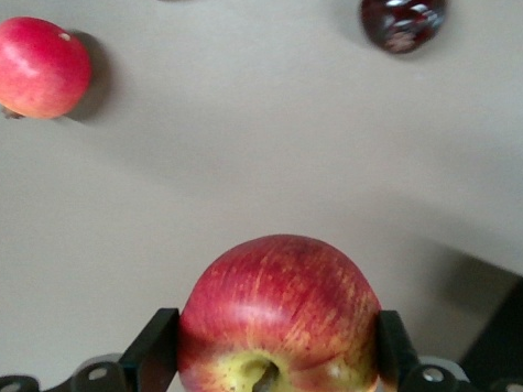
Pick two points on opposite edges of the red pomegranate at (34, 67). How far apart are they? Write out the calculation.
Real size ≈ 7.7 cm
Opposite edges: (7, 109), (61, 28)
Apparent size = √((61 − 7)² + (109 − 28)²) = 97 px
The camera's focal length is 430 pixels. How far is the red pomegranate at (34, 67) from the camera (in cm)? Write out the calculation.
Distance from the camera = focal length × real size / apparent size = 430 × 7.7 / 97 = 34.1 cm
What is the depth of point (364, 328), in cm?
13.4
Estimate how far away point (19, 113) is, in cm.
34.5
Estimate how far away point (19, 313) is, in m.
0.456
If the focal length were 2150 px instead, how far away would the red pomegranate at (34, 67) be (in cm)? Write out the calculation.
Distance from the camera = focal length × real size / apparent size = 2150 × 7.7 / 97 = 170.7 cm
